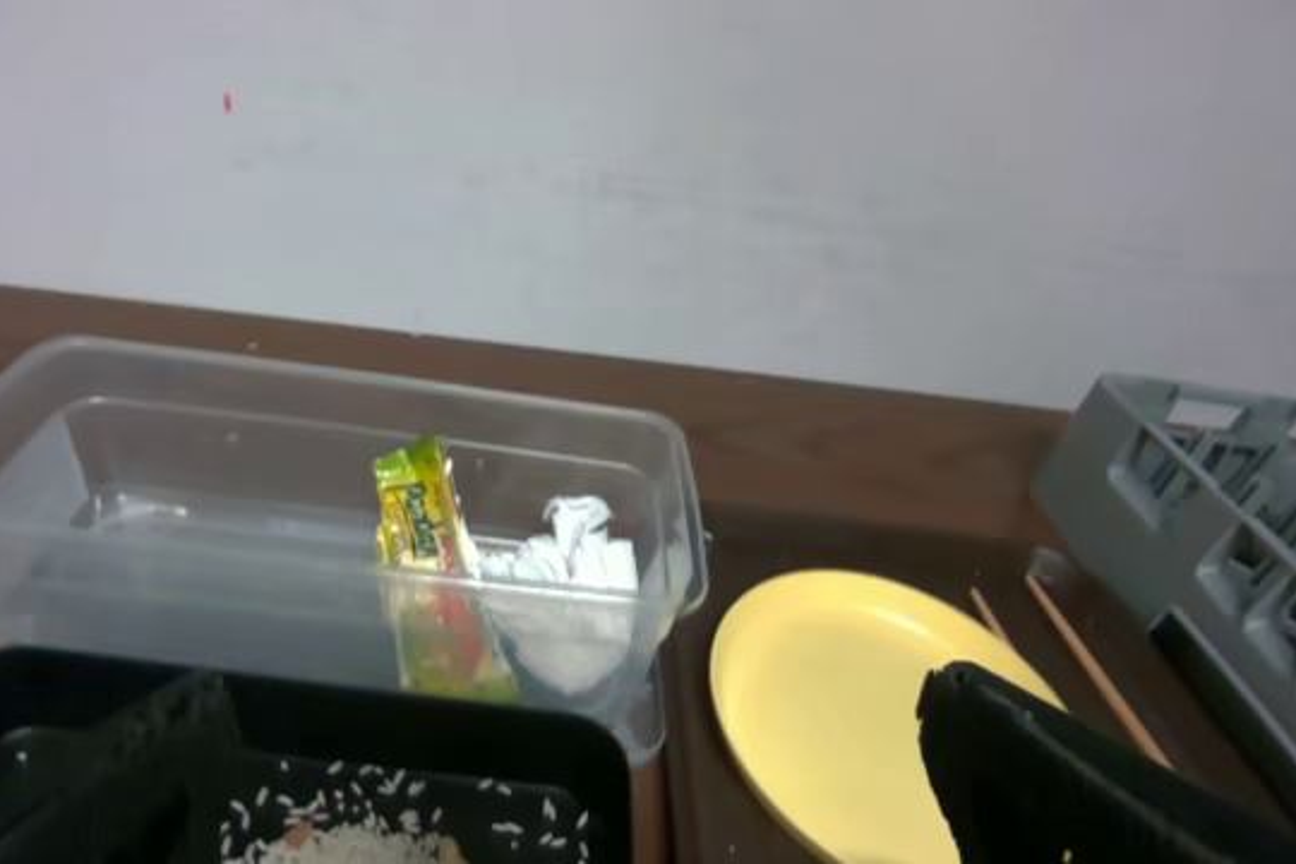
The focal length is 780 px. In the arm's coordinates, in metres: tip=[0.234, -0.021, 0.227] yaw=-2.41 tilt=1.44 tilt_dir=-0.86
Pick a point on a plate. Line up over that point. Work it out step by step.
Plate: pixel (834, 639)
Going straight down, the gripper lands: below the picture
Error right in the picture ≈ 0.186 m
Error up in the picture ≈ 0.234 m
Picture right, in the arm's axes = (cos(yaw), sin(yaw)) = (cos(-2.41), sin(-2.41)) = (-0.744, -0.668)
Picture up, in the arm's axes = (-sin(yaw), cos(yaw)) = (0.668, -0.744)
Move = error right * picture right + error up * picture up = 0.186 * (-0.744, -0.668) + 0.234 * (0.668, -0.744) = (0.018, -0.298) m
New position = tip + move = (0.234, -0.021) + (0.018, -0.298) = (0.252, -0.319) m
Distance to move = sqrt(0.018^2 + (-0.298)^2) = 0.299 m
Lined up before moving (within 0.02 m)? 0.299 >= 0.02, so no
